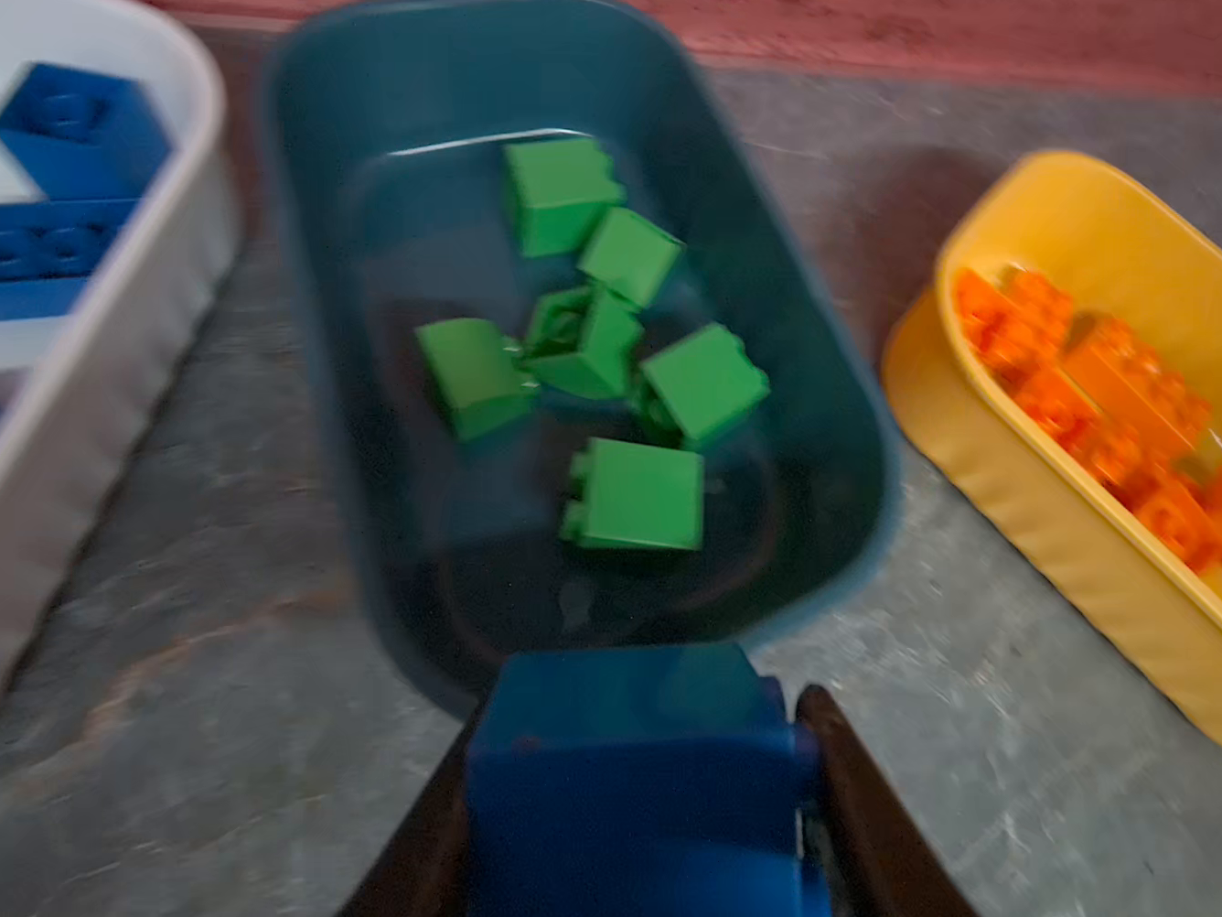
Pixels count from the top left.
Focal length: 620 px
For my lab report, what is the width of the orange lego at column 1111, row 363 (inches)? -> 1.4
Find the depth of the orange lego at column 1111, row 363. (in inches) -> 11.8
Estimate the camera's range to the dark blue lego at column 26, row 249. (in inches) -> 8.0
